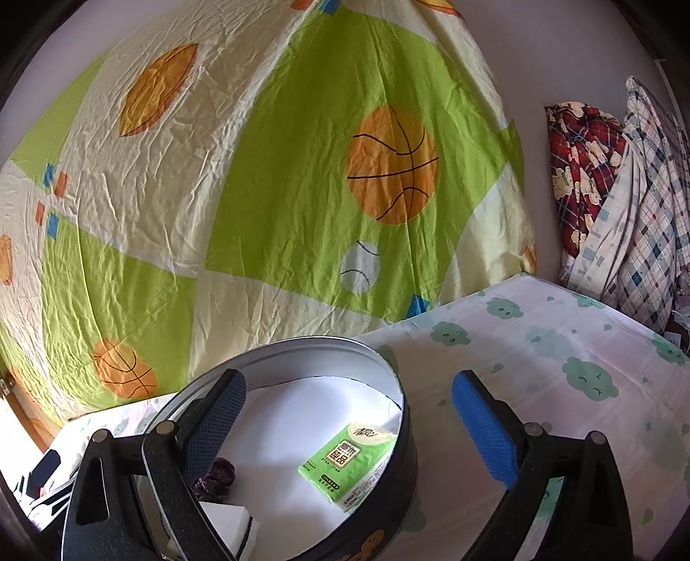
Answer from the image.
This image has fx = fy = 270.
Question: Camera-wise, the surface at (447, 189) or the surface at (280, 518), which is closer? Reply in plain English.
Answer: In this photo, of the surface at (447, 189) and the surface at (280, 518), the one closer to the camera is the surface at (280, 518).

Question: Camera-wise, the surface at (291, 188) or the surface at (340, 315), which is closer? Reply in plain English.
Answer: In this photo, of the surface at (291, 188) and the surface at (340, 315), the one closer to the camera is the surface at (291, 188).

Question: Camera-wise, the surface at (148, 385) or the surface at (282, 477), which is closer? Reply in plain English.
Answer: In this photo, of the surface at (148, 385) and the surface at (282, 477), the one closer to the camera is the surface at (282, 477).

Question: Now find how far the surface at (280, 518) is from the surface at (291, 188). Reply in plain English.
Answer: The Euclidean distance from the surface at (291, 188) to the surface at (280, 518) measures 35.9 cm.

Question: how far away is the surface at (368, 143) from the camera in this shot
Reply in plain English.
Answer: In camera coordinates, the surface at (368, 143) has a depth of 30.3 cm.

